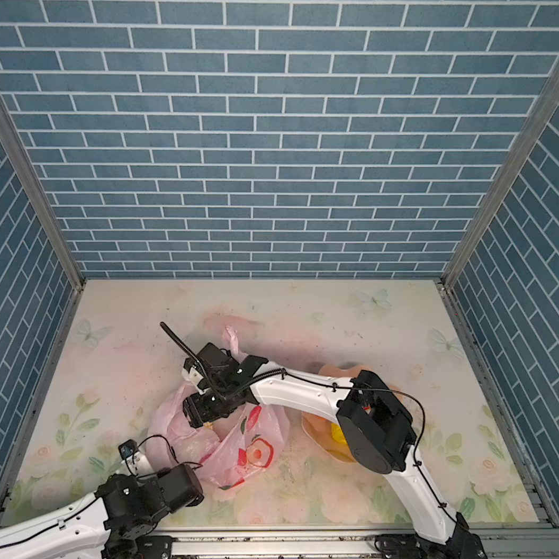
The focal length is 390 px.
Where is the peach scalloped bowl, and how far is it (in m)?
(319, 430), 0.890 m
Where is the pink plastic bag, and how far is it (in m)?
(240, 448), 0.763 m
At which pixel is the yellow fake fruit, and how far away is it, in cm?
(337, 428), 54.5 cm
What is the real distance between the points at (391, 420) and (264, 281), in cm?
72.5
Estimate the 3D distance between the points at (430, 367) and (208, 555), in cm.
71.3
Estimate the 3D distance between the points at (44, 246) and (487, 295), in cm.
124.7
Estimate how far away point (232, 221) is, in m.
1.100
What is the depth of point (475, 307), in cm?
115.4
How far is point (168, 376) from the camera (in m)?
1.021
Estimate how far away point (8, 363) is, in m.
0.918
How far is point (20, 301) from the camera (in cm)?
96.6
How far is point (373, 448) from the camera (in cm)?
54.1
